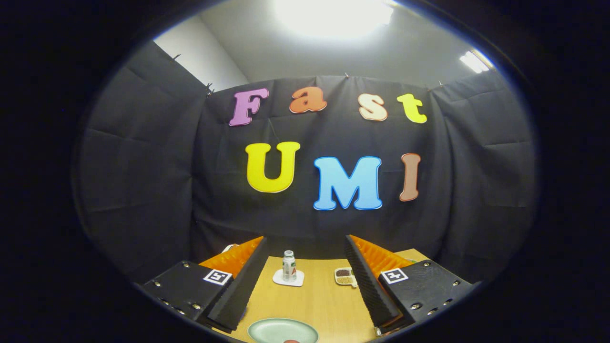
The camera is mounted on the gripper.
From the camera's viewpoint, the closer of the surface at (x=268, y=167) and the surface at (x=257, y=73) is the surface at (x=268, y=167).
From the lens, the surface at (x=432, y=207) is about 70.1 cm away.
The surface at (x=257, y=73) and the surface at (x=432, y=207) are 245.1 cm apart.
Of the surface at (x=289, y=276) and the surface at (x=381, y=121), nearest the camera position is the surface at (x=289, y=276).
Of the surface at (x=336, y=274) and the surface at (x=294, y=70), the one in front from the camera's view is the surface at (x=336, y=274).
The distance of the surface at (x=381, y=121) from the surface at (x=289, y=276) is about 100.0 cm.
